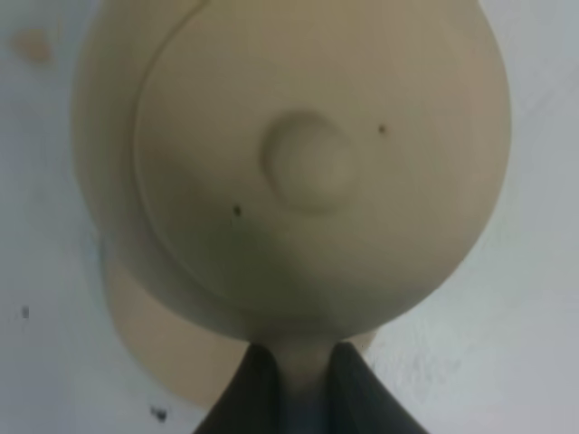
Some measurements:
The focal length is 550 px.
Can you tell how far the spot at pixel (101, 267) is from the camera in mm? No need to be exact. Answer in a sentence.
The camera sees the spot at pixel (101, 267) at a depth of 232 mm.

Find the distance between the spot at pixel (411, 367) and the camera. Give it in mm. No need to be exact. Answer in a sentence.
Relative to the camera, the spot at pixel (411, 367) sits at a depth of 255 mm.

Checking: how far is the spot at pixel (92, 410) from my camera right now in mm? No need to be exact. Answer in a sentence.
The estimated depth of the spot at pixel (92, 410) from the camera is 244 mm.

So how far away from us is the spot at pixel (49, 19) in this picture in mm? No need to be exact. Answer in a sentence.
In this image, the depth of the spot at pixel (49, 19) is roughly 211 mm.

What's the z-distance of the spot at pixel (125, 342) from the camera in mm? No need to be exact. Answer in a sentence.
Measured from the camera, the spot at pixel (125, 342) is 238 mm away.

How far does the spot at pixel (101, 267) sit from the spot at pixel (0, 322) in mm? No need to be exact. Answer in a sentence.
The Euclidean distance from the spot at pixel (0, 322) to the spot at pixel (101, 267) measures 50 mm.

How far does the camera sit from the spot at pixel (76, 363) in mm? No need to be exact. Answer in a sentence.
The spot at pixel (76, 363) is at a depth of 240 mm.

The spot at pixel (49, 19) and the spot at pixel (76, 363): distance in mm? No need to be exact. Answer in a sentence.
A string stretched from the spot at pixel (49, 19) to the spot at pixel (76, 363) would measure 142 mm.

